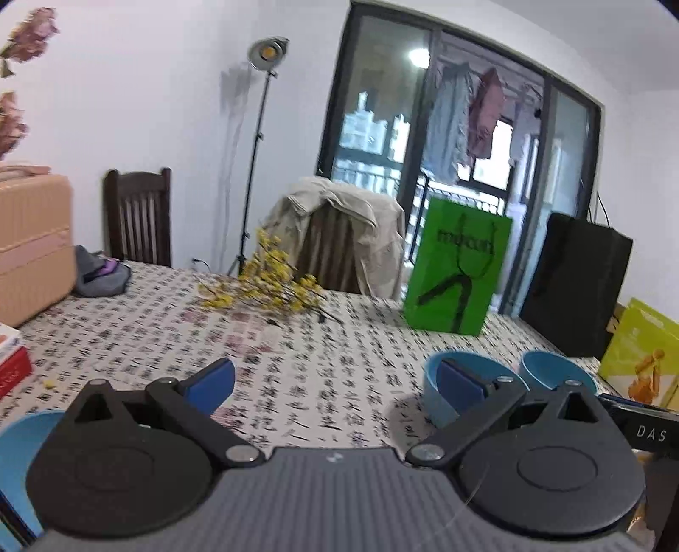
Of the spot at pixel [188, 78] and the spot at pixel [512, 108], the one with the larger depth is the spot at pixel [512, 108].
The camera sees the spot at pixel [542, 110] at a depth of 2.00 metres.
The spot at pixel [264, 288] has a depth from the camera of 0.64 metres.
